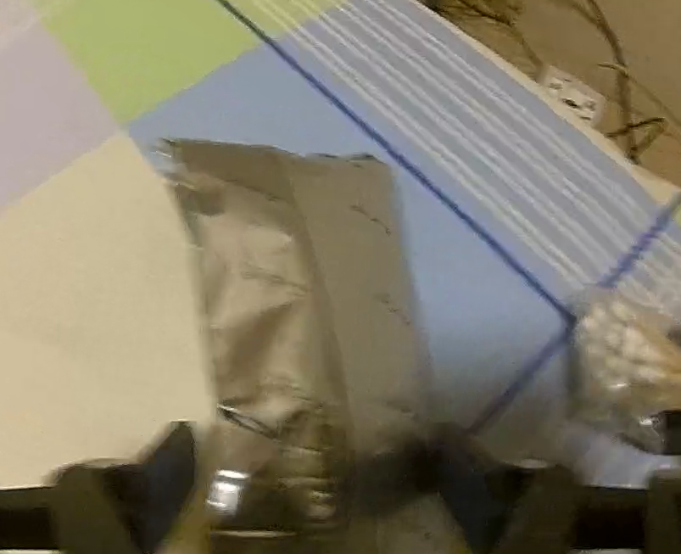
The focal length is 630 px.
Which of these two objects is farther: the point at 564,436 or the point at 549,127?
the point at 549,127

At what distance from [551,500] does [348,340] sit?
0.063 m

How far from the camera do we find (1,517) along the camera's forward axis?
0.080 meters

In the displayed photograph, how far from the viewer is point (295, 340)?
12.9cm

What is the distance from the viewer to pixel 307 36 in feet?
0.871

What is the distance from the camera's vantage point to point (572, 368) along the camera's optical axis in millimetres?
196

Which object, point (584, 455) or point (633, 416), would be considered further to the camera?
point (584, 455)

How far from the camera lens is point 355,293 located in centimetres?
14.9

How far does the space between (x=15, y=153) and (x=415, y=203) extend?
6.23 inches

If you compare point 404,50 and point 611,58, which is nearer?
point 404,50

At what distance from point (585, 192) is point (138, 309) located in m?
0.172

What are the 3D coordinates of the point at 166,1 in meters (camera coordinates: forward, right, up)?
(0.274, -0.082, 0.132)

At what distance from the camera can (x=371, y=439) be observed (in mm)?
134

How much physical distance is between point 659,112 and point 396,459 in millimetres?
735

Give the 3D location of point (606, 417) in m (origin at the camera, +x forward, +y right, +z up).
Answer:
(0.170, 0.078, -0.041)

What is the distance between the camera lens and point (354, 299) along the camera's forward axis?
0.487 feet

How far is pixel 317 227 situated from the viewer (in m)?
0.150

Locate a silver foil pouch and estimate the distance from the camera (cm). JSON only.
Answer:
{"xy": [308, 271], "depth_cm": 13.9}
